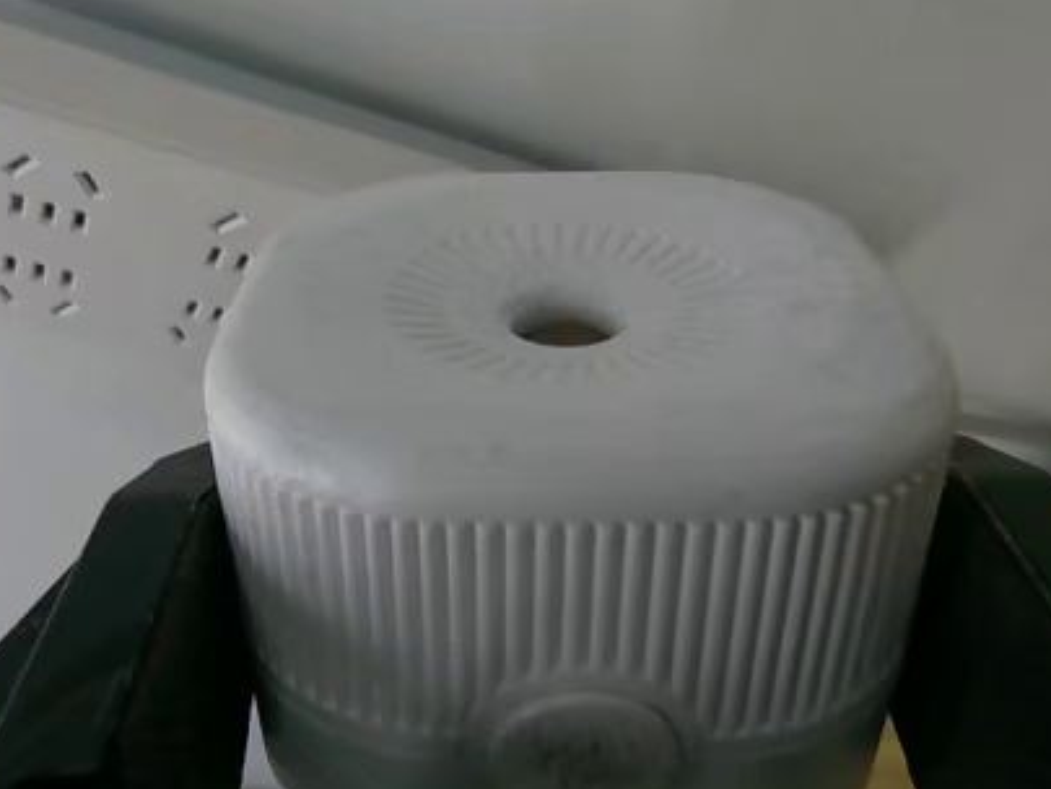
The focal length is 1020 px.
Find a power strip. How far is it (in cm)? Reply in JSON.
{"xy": [92, 177], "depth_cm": 21.6}
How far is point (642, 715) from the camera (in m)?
0.07
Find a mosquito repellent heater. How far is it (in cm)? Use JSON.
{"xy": [582, 450], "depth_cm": 6.4}
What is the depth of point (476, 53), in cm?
22.1
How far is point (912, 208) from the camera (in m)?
0.26
